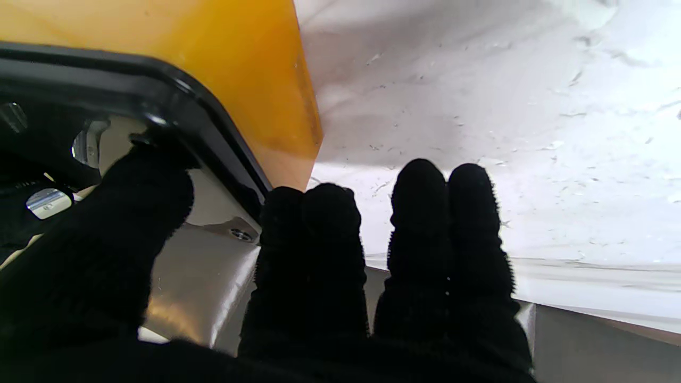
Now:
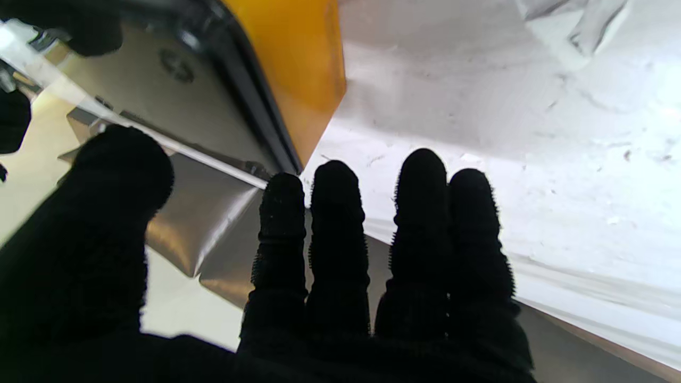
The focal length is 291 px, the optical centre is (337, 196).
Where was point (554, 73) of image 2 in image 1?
[573, 37]
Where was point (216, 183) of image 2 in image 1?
[219, 248]
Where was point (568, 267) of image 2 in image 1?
[627, 263]
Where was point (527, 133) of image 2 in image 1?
[551, 118]
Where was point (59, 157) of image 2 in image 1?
hidden
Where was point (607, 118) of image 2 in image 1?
[649, 76]
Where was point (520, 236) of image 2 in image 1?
[564, 239]
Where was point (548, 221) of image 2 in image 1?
[594, 215]
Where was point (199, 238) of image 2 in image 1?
[209, 311]
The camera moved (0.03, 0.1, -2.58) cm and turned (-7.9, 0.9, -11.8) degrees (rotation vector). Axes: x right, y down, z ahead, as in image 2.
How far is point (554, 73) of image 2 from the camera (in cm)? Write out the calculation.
Match in image 1: (573, 37)
Lens distortion: small
Without the rotation = (573, 37) rotated by (7.9, -0.9, 11.8) degrees = (617, 40)
Shift in x = 617 - 554 = 63 px
Pixels from centre = 617 - 337 = 280 px
Depth = (focal length × move right - pixels from centre × move ahead) / shift = (291 × 0.03 - 280 × (-2.58)) / 63 = (8.73 - (-722.4)) / 63 = 731.13 / 63 = 11.6 cm
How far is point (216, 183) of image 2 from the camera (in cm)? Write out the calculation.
Match in image 1: (219, 248)
Lens distortion: small
Without the rotation = (219, 248) rotated by (7.9, -0.9, 11.8) degrees = (211, 182)
Shift in x = 211 - 216 = -5 px, too small to triangulate
Depth by eye ≈ 54.2 cm
